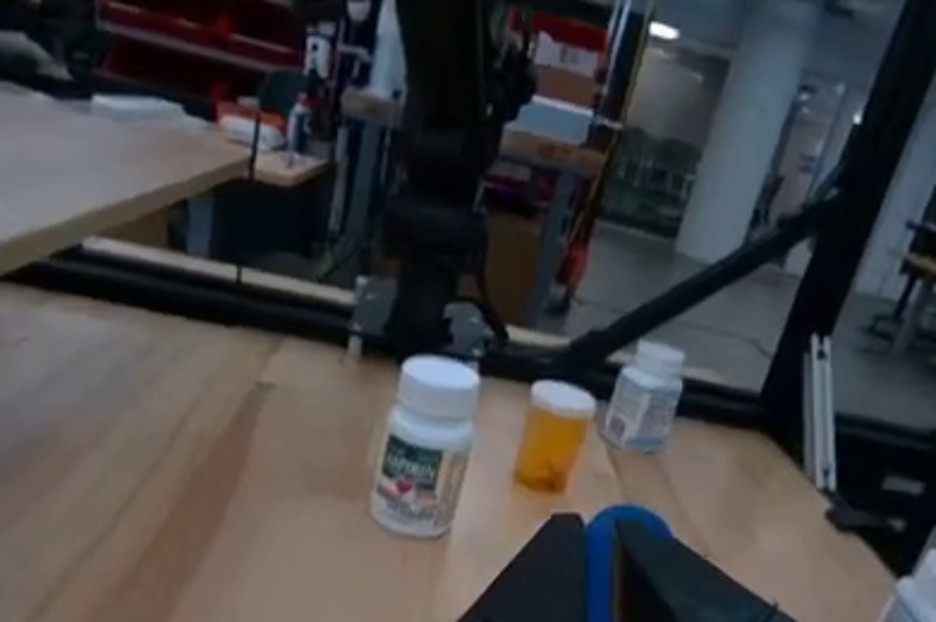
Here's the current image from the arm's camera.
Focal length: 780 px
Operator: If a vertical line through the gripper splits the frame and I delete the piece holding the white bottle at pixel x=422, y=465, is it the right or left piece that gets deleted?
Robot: Left
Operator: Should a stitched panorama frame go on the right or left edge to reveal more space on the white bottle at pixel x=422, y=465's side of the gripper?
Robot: Left
